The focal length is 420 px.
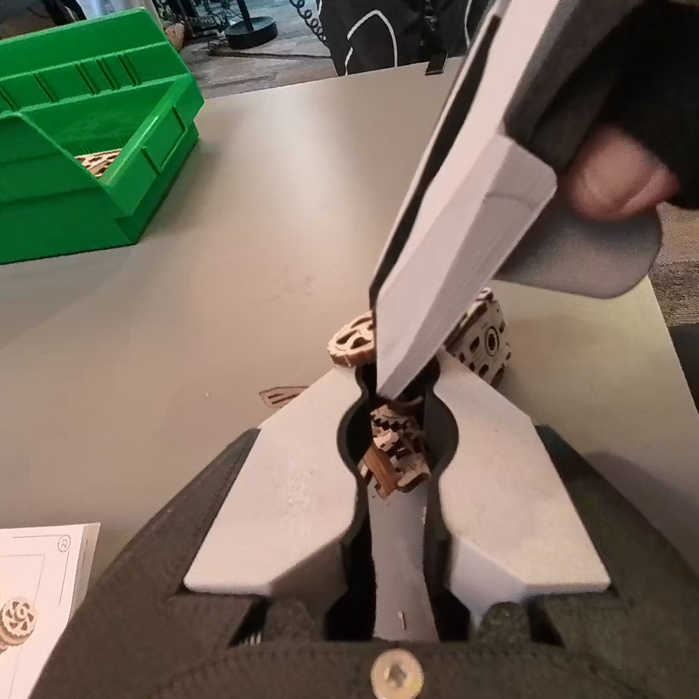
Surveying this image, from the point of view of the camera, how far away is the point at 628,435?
0.164m

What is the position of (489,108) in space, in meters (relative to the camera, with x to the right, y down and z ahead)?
(0.027, -0.044, 0.079)

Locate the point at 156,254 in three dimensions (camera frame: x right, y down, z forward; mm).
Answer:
(-147, -71, 359)

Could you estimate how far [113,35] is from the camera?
0.446m

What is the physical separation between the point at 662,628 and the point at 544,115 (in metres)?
0.080

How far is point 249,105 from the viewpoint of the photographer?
521 millimetres

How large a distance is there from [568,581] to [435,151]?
113 mm

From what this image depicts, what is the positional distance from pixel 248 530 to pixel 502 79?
9.2 centimetres

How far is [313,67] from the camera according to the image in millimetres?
2701

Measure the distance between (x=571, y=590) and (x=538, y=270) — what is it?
0.067m

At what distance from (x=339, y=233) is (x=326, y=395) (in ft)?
0.751

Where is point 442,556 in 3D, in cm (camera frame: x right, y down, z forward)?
(1.6, 3.6, 6.6)

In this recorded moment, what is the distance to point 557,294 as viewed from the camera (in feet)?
0.737

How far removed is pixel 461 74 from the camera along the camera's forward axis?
0.125m

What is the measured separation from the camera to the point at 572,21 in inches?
2.44

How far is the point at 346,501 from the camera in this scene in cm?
7.5

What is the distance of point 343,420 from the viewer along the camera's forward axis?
0.096 meters
